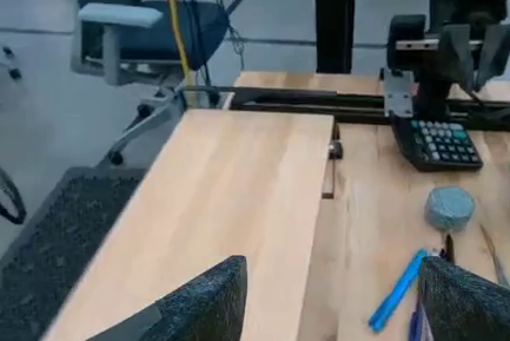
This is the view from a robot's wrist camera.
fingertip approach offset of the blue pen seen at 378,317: 11 inches
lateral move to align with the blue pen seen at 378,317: 3 inches to the right
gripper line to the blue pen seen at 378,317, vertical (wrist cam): 9 inches down
